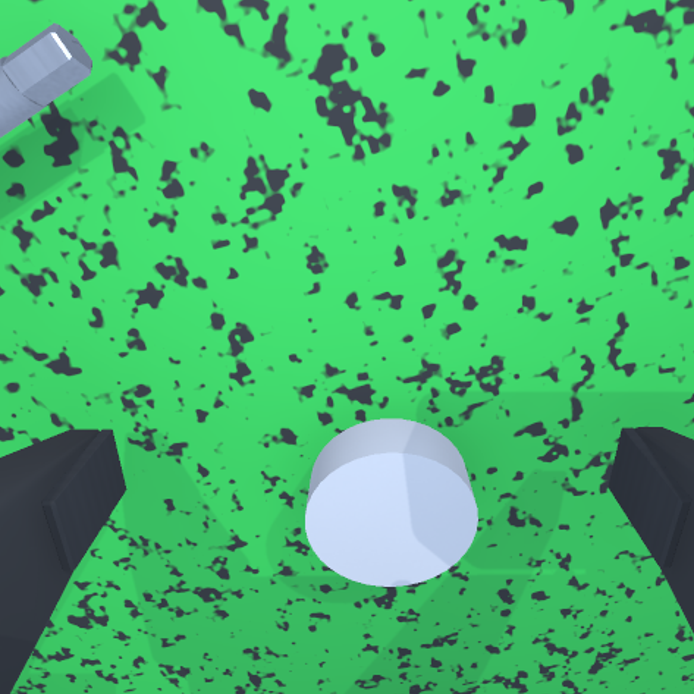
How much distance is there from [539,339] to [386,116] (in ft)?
0.184

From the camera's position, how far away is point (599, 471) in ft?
0.398

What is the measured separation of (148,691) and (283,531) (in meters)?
0.077

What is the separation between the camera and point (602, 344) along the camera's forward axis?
0.107m

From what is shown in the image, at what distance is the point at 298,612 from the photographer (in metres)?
0.145

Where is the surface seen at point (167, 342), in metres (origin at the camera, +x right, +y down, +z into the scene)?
(-0.038, -0.001, 0.110)

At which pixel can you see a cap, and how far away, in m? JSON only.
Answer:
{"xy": [391, 503], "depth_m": 0.110}

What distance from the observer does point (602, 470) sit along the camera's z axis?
121mm

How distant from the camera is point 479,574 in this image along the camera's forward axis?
0.137m

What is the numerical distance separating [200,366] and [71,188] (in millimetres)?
43

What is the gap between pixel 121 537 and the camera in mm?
134

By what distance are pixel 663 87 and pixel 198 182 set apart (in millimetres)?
87

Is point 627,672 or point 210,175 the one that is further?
point 627,672

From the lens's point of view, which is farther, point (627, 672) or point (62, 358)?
point (627, 672)

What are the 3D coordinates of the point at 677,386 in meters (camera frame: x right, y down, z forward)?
(0.075, 0.009, 0.111)

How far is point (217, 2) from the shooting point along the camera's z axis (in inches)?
3.26

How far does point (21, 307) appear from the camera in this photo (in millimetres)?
108
